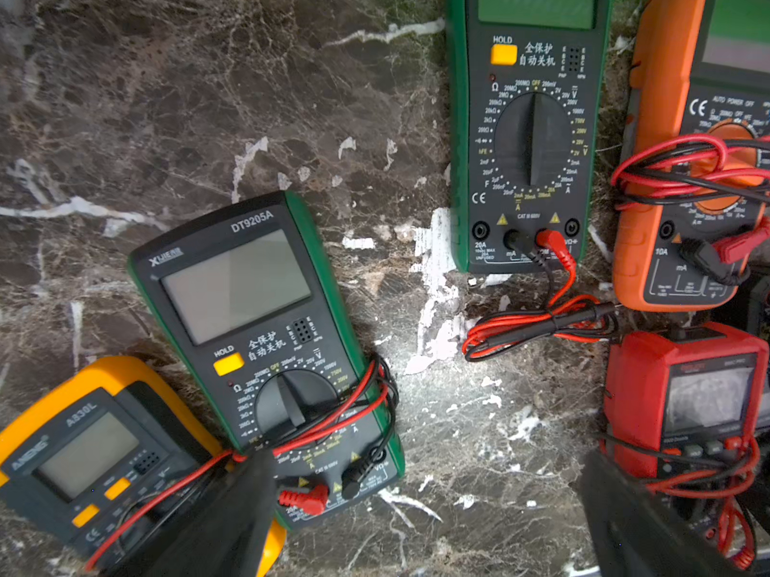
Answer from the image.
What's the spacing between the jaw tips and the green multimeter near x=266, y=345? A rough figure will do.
0.11 m

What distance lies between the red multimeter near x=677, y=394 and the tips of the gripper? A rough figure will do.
0.18 m

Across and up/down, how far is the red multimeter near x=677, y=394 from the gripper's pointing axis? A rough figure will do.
right 0.15 m / down 0.06 m

